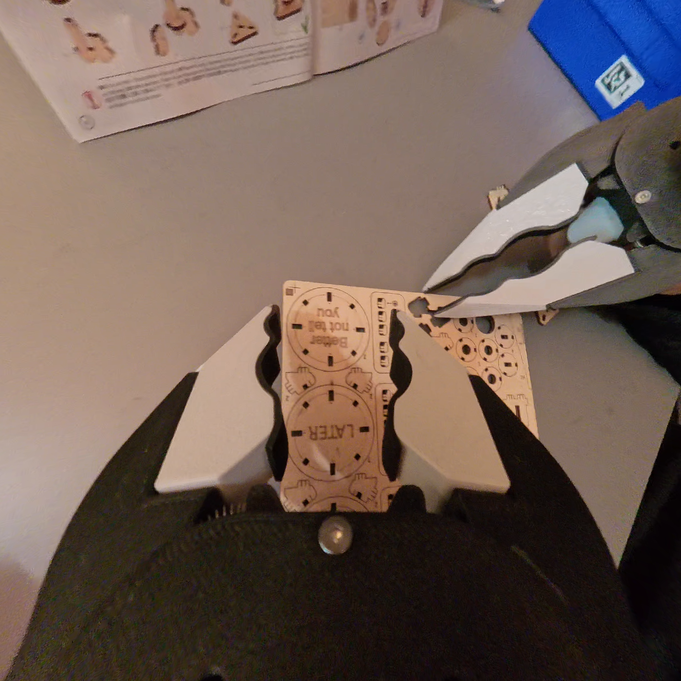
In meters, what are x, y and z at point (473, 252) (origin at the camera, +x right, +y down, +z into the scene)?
(0.083, -0.055, 0.178)

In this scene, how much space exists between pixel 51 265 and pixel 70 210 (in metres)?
0.03

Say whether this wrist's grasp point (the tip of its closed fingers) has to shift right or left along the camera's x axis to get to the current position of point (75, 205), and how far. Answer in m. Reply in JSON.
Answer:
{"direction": "left", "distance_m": 0.146}

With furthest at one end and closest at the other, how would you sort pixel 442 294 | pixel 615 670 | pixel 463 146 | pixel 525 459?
pixel 463 146 > pixel 442 294 > pixel 525 459 > pixel 615 670

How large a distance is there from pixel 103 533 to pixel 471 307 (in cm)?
19.2

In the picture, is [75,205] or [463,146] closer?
[75,205]

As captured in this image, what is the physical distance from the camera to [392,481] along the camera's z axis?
162 millimetres

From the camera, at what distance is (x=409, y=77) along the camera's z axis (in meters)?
0.27

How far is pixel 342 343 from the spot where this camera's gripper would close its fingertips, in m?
0.04

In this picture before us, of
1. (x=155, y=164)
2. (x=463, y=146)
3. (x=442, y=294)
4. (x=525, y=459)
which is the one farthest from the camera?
(x=463, y=146)

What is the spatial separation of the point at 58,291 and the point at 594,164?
284 millimetres

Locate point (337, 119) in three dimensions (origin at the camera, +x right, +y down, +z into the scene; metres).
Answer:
(-0.002, -0.179, 0.232)

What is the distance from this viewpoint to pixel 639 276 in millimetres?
146

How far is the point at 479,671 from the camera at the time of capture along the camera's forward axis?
37mm

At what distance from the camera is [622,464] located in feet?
0.79

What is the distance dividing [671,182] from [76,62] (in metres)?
0.30

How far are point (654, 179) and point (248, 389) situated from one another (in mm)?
207

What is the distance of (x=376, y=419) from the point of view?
18.2 centimetres

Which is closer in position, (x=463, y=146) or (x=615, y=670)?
(x=615, y=670)

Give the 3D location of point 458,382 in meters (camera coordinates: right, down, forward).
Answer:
(0.037, 0.013, 0.090)

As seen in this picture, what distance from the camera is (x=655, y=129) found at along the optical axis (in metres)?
0.14

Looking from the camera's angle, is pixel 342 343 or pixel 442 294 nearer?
pixel 342 343

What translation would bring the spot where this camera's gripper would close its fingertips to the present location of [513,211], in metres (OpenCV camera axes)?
(0.101, -0.061, 0.014)

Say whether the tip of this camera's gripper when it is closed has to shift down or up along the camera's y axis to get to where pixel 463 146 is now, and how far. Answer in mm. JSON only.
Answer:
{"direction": "up", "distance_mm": 172}

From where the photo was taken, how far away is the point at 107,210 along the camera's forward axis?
0.16 metres

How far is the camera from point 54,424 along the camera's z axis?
13.2 cm

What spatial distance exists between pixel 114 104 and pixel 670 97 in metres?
0.54
